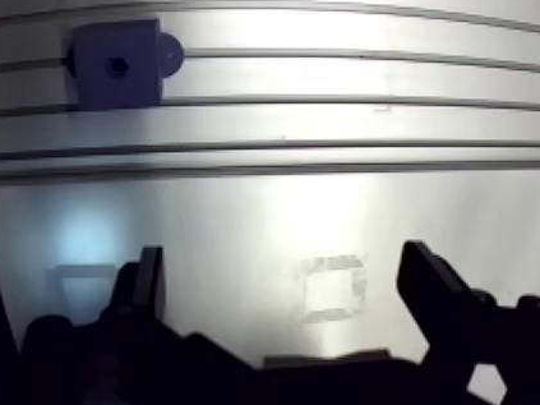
Q: The point at x=135, y=8: more than 0.85 metres from the lens or not?
A: nope
Q: At which pixel can you see a blue block, and how far away, in meters?
A: x=115, y=64, 0.409 metres
Q: How far from the point at x=217, y=61 is the point at x=142, y=242 in meters? Number only.
A: 0.218
